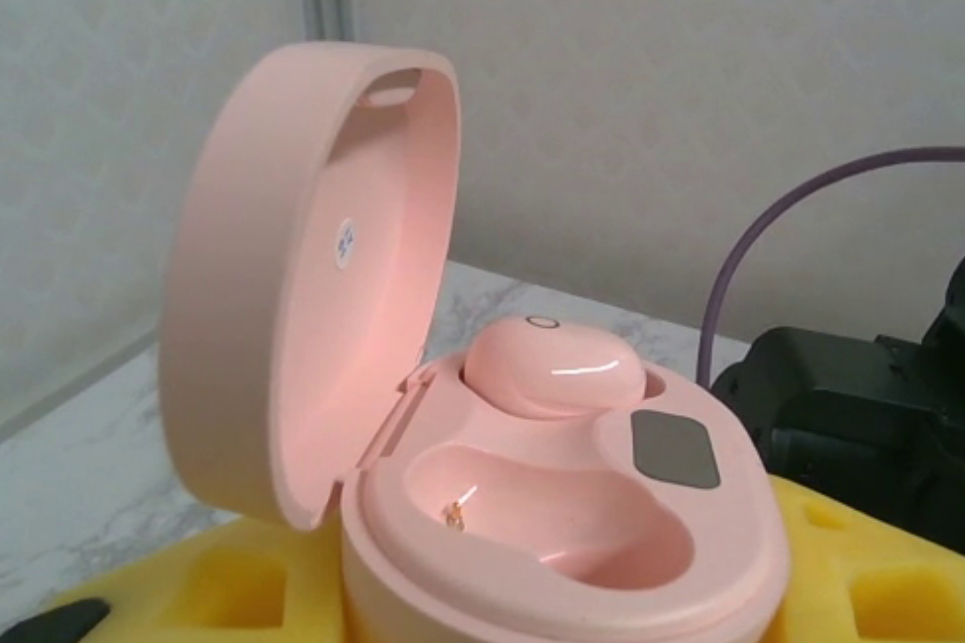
If I tell a helper to swap the seated earbud near (542, 368) with the lid near (349, 175), in which direction would they carry the seated earbud near (542, 368) across the image, left or right?
Left
If you slide a card upward over the picture from the bottom, which of the seated earbud near (542, 368) or the lid near (349, 175) disappears sooner?
The seated earbud
Suppose the camera faces due south. Is the seated earbud near (542, 368) on the east or west side of the lid near (349, 175)?
West
